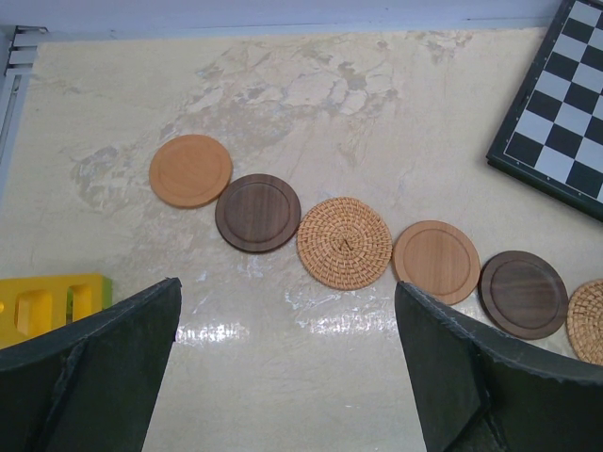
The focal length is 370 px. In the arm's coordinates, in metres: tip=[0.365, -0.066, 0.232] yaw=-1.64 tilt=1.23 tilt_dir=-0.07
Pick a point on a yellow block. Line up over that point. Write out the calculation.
Yellow block: pixel (39, 305)
Going straight down, the gripper lands at: (294, 342)
Gap right in the picture ≈ -0.180 m
Gap up in the picture ≈ 0.014 m
Picture right, in the arm's axes = (cos(yaw), sin(yaw)) = (cos(-1.64), sin(-1.64)) = (-0.069, -0.998)
Picture up, in the arm's axes = (-sin(yaw), cos(yaw)) = (0.998, -0.069)
Move = gap right × picture right + gap up × picture up = -0.180 × (-0.069, -0.998) + 0.014 × (0.998, -0.069) = (0.026, 0.179) m
Target = tip + move = (0.365, -0.066) + (0.026, 0.179) = (0.391, 0.113) m
Length of the move = √(0.026² + 0.179²) = 0.181 m
Lined up before the move (within 0.02 m)? 0.181 ≥ 0.02, so no
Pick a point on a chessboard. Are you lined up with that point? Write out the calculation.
Chessboard: pixel (547, 145)
Going straight down, the gripper lands at: (294, 342)
Gap right in the picture ≈ 0.282 m
Gap up in the picture ≈ 0.211 m
Picture right, in the arm's axes = (cos(yaw), sin(yaw)) = (cos(-1.64), sin(-1.64)) = (-0.069, -0.998)
Picture up, in the arm's axes = (-sin(yaw), cos(yaw)) = (0.998, -0.069)
Move = gap right × picture right + gap up × picture up = 0.282 × (-0.069, -0.998) + 0.211 × (0.998, -0.069) = (0.191, -0.296) m
Target = tip + move = (0.365, -0.066) + (0.191, -0.296) = (0.556, -0.362) m
Length of the move = √(0.191² + (-0.296)²) = 0.352 m
Lined up (within 0.02 m)? 0.352 ≥ 0.02, so no
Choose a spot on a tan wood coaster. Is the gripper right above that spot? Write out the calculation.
Tan wood coaster: pixel (191, 167)
Going straight down, the gripper lands at: (294, 342)
Gap right in the picture ≈ -0.116 m
Gap up in the picture ≈ 0.181 m
Picture right, in the arm's axes = (cos(yaw), sin(yaw)) = (cos(-1.64), sin(-1.64)) = (-0.069, -0.998)
Picture up, in the arm's axes = (-sin(yaw), cos(yaw)) = (0.998, -0.069)
Move = gap right × picture right + gap up × picture up = -0.116 × (-0.069, -0.998) + 0.181 × (0.998, -0.069) = (0.189, 0.103) m
Target = tip + move = (0.365, -0.066) + (0.189, 0.103) = (0.554, 0.037) m
Length of the move = √(0.189² + 0.103²) = 0.215 m
Lined up (within 0.02 m)? 0.215 ≥ 0.02, so no
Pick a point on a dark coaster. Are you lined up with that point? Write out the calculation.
Dark coaster: pixel (258, 211)
Going straight down, the gripper lands at: (294, 342)
Gap right in the picture ≈ -0.040 m
Gap up in the picture ≈ 0.131 m
Picture right, in the arm's axes = (cos(yaw), sin(yaw)) = (cos(-1.64), sin(-1.64)) = (-0.069, -0.998)
Picture up, in the arm's axes = (-sin(yaw), cos(yaw)) = (0.998, -0.069)
Move = gap right × picture right + gap up × picture up = -0.040 × (-0.069, -0.998) + 0.131 × (0.998, -0.069) = (0.133, 0.031) m
Target = tip + move = (0.365, -0.066) + (0.133, 0.031) = (0.498, -0.035) m
Length of the move = √(0.133² + 0.031²) = 0.137 m
Lined up (within 0.02 m)? 0.137 ≥ 0.02, so no
